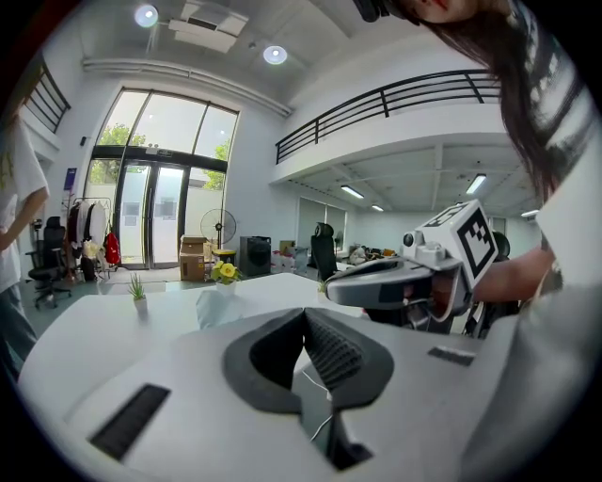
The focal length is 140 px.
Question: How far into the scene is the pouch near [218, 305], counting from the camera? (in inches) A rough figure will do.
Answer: Close to 16 in.

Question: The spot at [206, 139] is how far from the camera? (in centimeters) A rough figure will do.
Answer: Roughly 268 cm from the viewpoint.

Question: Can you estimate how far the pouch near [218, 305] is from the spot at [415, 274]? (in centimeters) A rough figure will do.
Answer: Close to 52 cm.

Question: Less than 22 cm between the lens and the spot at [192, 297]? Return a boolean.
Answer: False

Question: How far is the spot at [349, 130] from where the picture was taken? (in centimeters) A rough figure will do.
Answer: Estimated at 201 cm.

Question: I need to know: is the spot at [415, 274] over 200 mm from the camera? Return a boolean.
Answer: False

